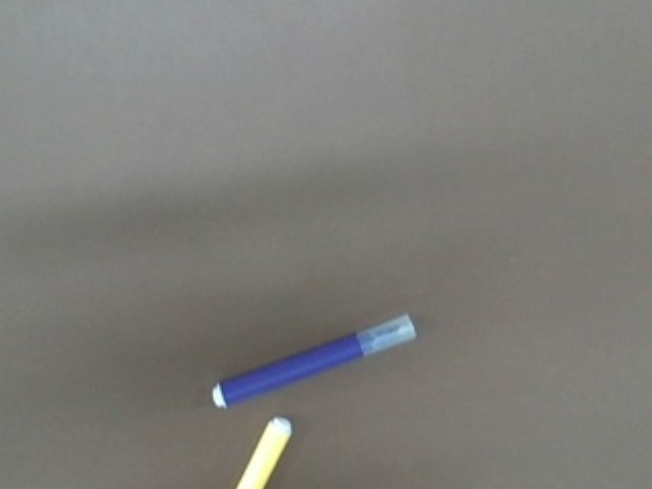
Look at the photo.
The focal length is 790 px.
Query: Please report the distance between the lens and the spot at (149, 155).
Result: approx. 17.9 inches
Query: How far does the camera sit from the spot at (618, 228)?
Result: approx. 20.0 inches
Query: What's the distance from my viewpoint to the spot at (230, 414)?
Result: approx. 19.7 inches
Query: What is the depth value of the spot at (59, 455)?
Result: approx. 19.3 inches
